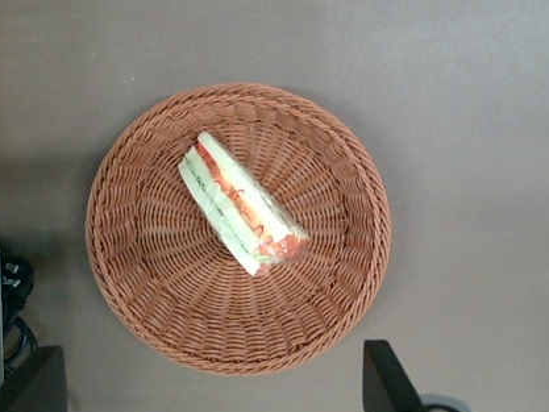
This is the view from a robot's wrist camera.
Question: Set the gripper width for the basket seen at <169, 279>: how wide is it? Round it. Reply in plain English.
Answer: About 29 cm, judging by the image.

